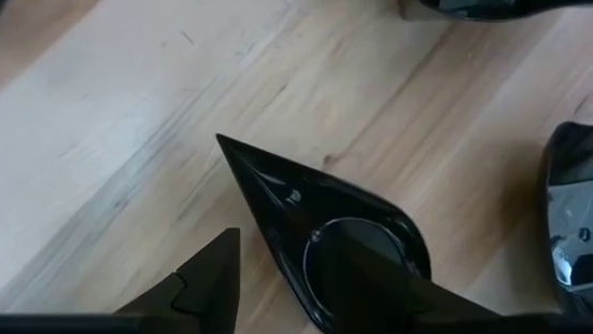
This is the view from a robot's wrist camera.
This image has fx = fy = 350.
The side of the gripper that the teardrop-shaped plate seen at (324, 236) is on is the right.
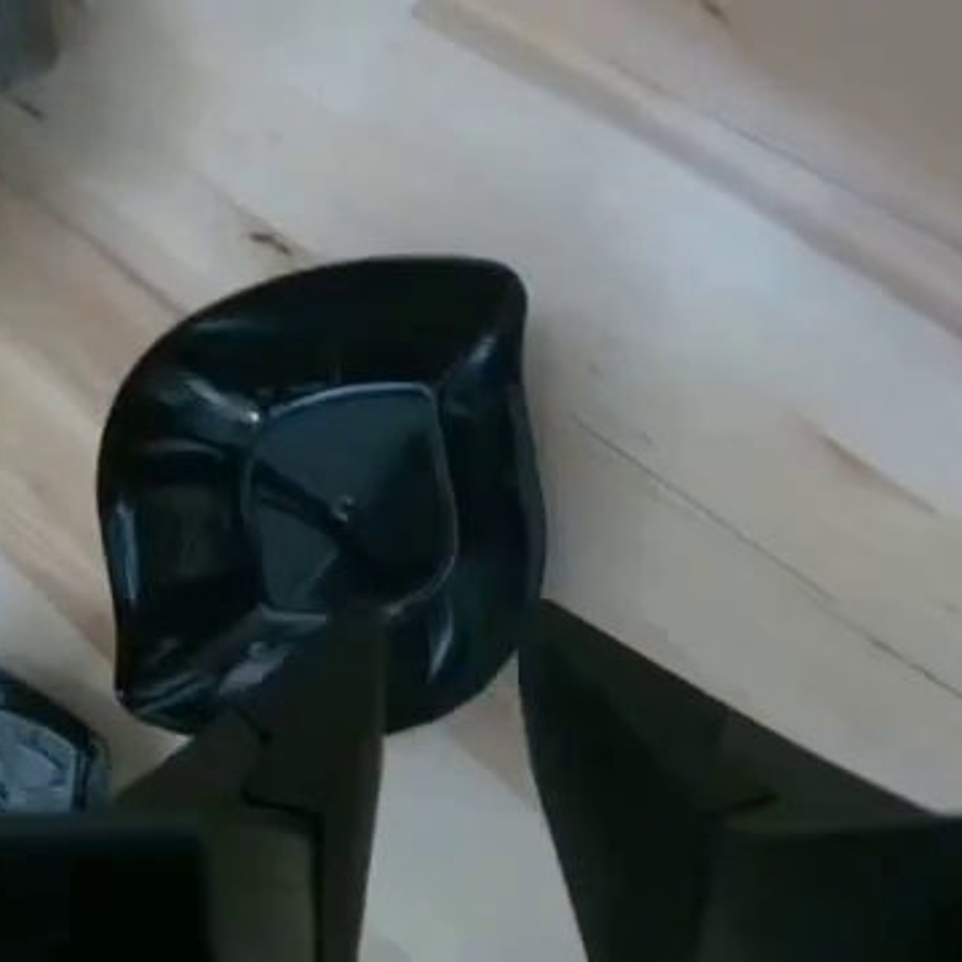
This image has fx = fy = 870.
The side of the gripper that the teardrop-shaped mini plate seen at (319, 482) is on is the left.
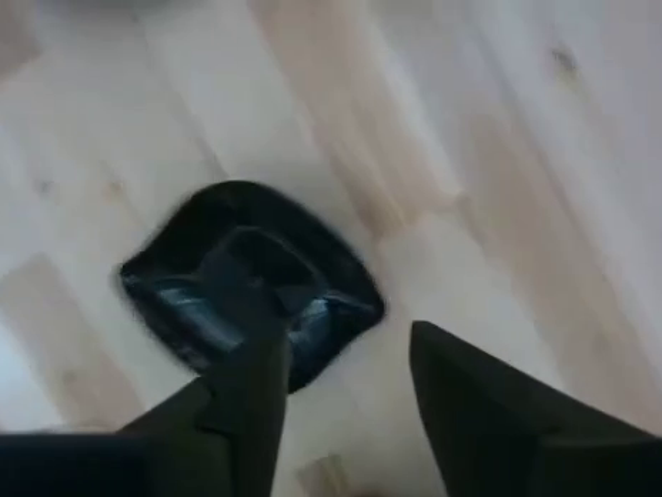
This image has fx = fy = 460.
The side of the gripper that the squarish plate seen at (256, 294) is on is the left.
